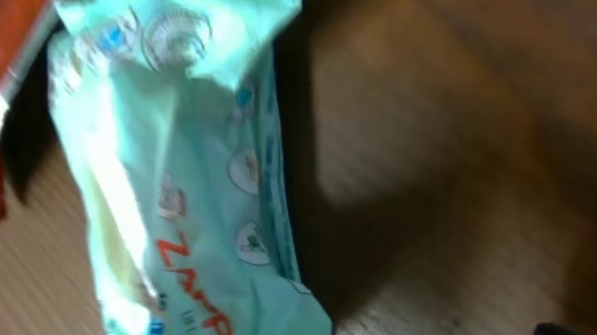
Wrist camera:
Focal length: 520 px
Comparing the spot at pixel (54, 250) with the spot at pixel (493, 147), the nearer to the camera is the spot at pixel (493, 147).
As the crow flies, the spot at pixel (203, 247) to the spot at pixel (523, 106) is 0.072 m.
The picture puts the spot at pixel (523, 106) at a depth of 0.112 m.
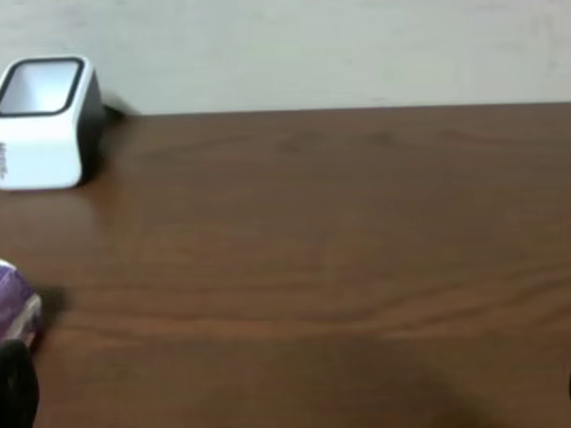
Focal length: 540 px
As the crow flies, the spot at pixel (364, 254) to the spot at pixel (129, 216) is 0.198 m.
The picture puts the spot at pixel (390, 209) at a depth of 0.434 m.
